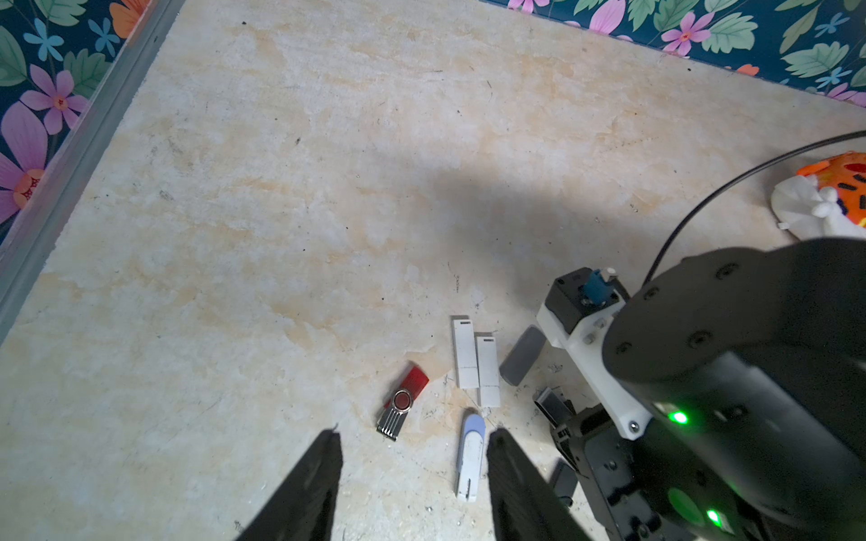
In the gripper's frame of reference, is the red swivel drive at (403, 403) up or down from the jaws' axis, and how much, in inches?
4.3 down
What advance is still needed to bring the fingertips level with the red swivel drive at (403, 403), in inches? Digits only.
4.3
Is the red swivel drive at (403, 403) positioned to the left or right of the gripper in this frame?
left
